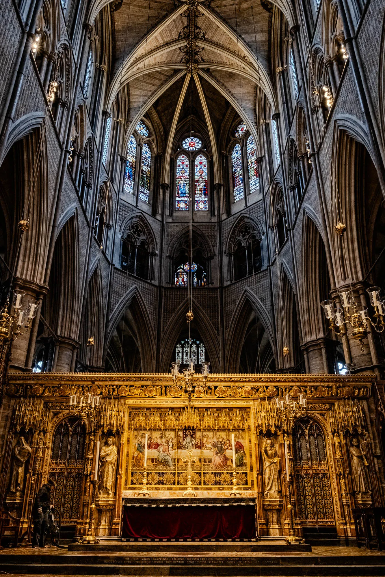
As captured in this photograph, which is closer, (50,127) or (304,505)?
(304,505)

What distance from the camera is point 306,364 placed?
61.4 ft

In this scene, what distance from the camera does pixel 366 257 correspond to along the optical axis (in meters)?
14.6

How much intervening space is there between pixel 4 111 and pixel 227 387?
8821 mm

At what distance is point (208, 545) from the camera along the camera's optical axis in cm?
973

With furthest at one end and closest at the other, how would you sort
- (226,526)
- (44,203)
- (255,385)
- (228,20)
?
(228,20) > (44,203) > (255,385) > (226,526)

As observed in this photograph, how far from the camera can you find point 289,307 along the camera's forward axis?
22.5m

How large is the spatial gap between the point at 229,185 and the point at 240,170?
1152mm

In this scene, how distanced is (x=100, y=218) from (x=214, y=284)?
7623 millimetres

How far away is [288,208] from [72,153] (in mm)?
9662

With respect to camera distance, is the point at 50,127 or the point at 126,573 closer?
the point at 126,573

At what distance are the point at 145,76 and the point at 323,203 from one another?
17.2 meters

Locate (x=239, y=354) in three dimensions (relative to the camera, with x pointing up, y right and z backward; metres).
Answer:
(-3.55, 2.48, -25.41)

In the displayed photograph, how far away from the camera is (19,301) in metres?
9.16

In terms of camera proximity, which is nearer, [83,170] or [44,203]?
[44,203]

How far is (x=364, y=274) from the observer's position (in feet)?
47.0

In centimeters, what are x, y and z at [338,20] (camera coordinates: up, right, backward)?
(862, 468, -1530)

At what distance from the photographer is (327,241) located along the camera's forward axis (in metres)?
15.8

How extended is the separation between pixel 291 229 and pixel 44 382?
42.8ft

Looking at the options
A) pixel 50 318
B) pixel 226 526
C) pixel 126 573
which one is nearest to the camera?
pixel 126 573

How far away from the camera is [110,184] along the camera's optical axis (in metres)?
25.1

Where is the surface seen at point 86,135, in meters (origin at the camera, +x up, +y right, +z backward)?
(6.60, -4.57, -20.55)

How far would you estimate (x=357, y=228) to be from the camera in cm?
1480
